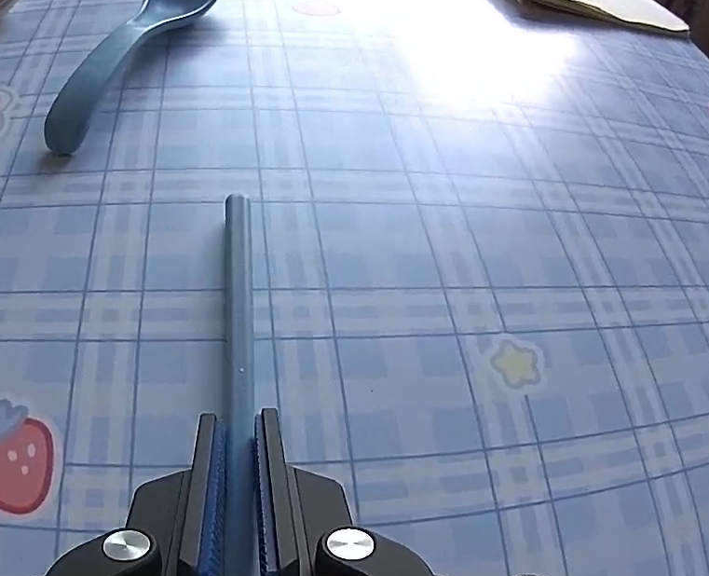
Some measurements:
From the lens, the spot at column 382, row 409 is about fourteen centimetres away.
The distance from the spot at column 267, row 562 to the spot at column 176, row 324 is eight centimetres.
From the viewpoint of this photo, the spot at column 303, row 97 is twenty-two centimetres away.
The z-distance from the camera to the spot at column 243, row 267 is sixteen centimetres.
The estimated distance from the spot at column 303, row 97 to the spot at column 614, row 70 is twenty centimetres.
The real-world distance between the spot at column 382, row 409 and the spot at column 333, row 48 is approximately seventeen centimetres.
